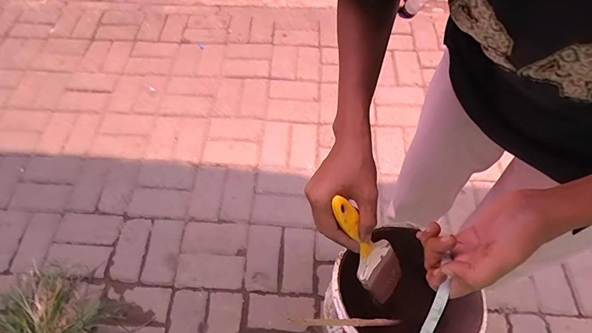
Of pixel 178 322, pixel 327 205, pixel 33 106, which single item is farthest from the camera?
pixel 33 106

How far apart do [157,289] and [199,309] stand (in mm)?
145

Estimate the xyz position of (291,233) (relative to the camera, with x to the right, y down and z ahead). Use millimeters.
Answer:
(-16, 220, 1146)

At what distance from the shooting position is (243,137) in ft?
4.406

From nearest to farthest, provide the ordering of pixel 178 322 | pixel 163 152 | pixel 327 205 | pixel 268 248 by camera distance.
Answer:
pixel 327 205 < pixel 178 322 < pixel 268 248 < pixel 163 152

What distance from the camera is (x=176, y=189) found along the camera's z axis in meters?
1.223

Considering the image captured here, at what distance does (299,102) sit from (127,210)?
780 mm

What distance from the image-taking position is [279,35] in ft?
5.548

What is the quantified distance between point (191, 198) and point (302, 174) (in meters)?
0.401

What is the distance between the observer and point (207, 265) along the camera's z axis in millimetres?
1082

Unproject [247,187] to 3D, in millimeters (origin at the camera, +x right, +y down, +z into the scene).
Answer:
(-172, 74, 1225)

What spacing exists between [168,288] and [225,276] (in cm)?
17.5

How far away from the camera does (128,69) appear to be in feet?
5.133

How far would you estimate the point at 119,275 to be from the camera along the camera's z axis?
3.473 ft

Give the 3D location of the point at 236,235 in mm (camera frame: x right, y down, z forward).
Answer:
(-197, 226, 1136)

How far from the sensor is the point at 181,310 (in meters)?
1.012

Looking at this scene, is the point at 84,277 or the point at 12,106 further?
the point at 12,106

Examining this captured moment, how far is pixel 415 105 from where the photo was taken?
4.650ft

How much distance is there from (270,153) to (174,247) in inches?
18.64

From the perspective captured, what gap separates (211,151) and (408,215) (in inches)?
33.02

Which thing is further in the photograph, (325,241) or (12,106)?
(12,106)

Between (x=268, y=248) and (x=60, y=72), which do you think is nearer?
(x=268, y=248)

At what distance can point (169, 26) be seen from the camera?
177.1cm
